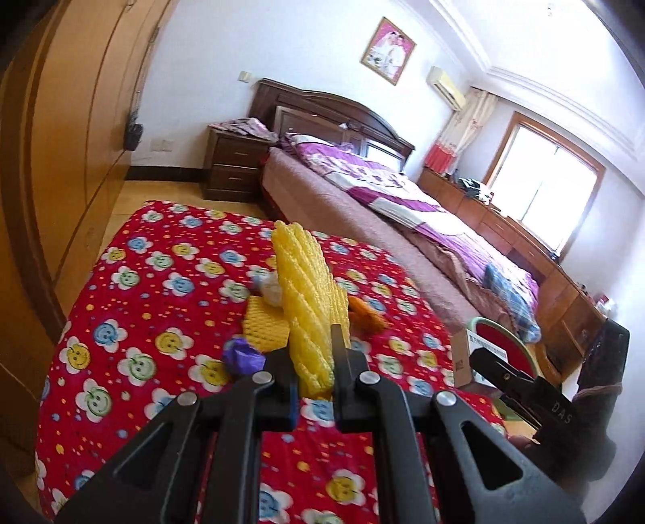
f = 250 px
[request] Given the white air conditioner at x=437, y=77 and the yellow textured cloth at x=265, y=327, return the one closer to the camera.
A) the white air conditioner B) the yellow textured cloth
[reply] B) the yellow textured cloth
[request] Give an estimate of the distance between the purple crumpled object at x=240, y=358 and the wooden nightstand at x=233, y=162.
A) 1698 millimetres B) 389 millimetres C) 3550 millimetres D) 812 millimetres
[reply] A) 1698 millimetres
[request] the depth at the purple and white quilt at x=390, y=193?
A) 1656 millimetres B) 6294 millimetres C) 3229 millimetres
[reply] A) 1656 millimetres
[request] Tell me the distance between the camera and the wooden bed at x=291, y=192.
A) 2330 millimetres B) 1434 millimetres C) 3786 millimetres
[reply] B) 1434 millimetres
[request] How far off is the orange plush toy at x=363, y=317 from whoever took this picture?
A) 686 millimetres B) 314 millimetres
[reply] B) 314 millimetres
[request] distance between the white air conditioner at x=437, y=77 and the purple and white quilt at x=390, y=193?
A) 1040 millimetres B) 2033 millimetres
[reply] B) 2033 millimetres
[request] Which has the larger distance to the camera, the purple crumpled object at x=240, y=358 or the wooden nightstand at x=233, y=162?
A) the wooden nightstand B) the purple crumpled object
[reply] A) the wooden nightstand
